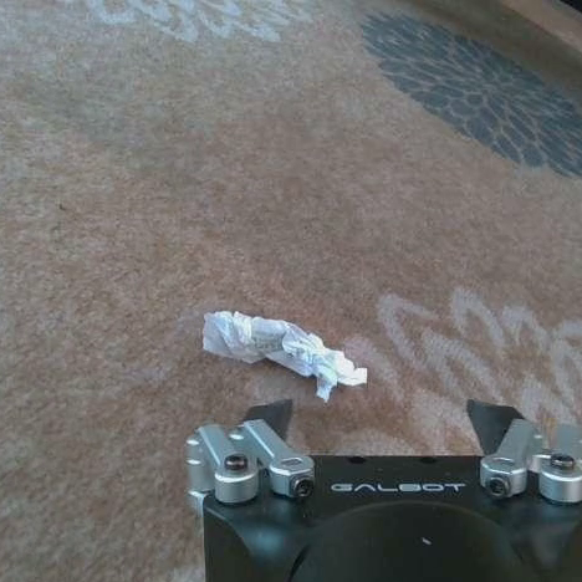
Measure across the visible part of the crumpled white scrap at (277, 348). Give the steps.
True size: about 7.6 cm
Edge pixels: (204, 318), (361, 383)
Size in the image = sqrt((361 - 204)^2 + (383 - 318)^2) = 170 px
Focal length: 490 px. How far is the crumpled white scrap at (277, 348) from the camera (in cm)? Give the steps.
Depth = focal length * true size / size in the image = 490 * 7.6 / 170 = 21.9 cm
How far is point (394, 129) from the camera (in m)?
0.453
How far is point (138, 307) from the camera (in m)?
0.229
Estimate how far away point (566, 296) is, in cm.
37.8
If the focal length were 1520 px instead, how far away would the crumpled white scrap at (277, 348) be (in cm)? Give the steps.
Depth = focal length * true size / size in the image = 1520 * 7.6 / 170 = 68.0 cm
